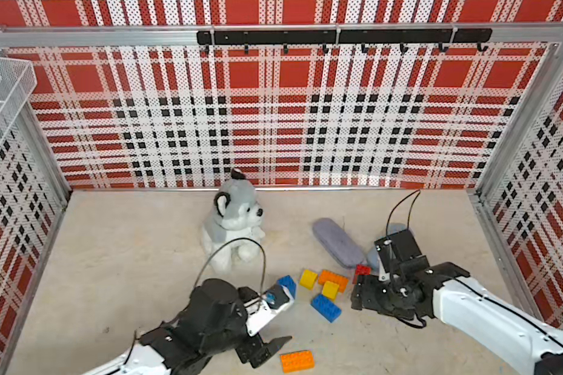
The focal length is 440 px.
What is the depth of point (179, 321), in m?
0.654
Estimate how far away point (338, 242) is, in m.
1.086
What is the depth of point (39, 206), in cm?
116.0
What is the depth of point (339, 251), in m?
1.064
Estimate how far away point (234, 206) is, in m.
0.937
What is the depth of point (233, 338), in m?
0.703
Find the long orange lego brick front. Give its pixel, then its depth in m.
(292, 361), 0.906 m
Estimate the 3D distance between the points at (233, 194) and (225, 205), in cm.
2.7
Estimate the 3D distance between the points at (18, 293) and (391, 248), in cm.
85.9
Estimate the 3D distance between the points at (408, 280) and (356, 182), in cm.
65.3
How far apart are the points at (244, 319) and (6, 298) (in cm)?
61.0
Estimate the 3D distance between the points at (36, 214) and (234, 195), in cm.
56.6
